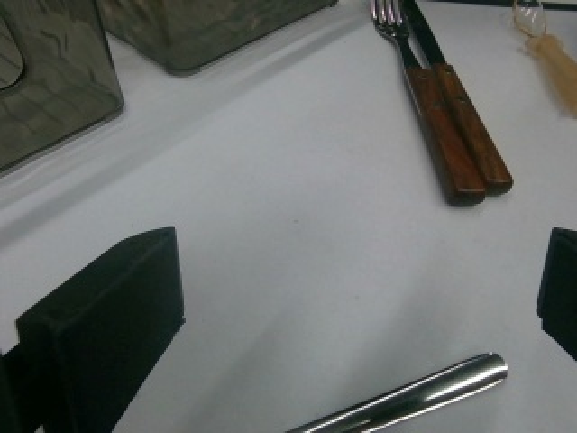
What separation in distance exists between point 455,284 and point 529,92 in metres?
0.163

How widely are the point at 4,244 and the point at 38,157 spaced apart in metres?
0.042

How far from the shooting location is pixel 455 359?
12.6cm

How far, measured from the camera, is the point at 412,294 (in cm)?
14.0

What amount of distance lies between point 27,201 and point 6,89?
0.131ft

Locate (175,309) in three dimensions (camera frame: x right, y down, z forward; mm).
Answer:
(-24, 20, 87)

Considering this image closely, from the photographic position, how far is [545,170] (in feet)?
0.619

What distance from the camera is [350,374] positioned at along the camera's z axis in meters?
0.122

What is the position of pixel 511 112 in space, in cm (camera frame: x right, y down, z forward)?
(13.1, -6.1, 21.7)

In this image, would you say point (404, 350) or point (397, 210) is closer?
point (404, 350)

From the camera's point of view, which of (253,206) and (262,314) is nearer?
(262,314)

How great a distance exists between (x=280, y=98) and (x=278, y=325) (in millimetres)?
124

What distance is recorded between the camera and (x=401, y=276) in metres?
0.145

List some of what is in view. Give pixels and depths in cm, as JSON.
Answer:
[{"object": "polished metal spoon", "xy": [412, 396], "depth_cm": 11.7}]

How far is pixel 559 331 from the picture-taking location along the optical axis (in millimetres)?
73

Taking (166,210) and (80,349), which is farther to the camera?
(166,210)

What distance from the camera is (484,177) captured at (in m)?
0.168

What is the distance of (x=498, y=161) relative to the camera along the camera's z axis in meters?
0.174
